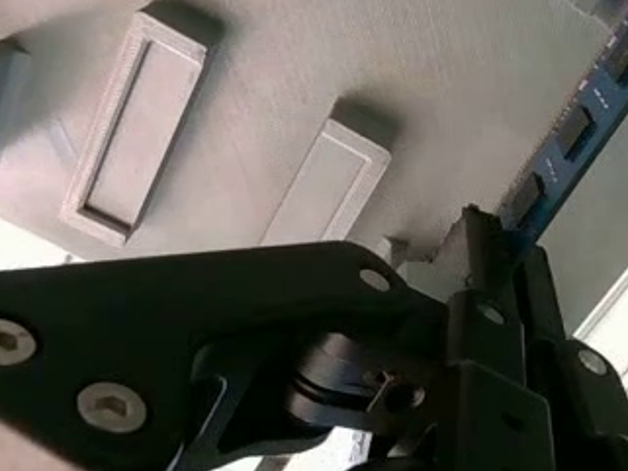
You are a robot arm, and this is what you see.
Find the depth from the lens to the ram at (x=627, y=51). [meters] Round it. 0.15 m
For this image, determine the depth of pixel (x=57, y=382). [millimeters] 79 mm
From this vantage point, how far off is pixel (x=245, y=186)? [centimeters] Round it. 21 cm
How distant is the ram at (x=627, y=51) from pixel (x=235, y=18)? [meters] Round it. 0.09 m
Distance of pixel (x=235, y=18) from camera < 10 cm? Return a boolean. false
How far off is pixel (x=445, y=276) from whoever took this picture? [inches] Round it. 6 in
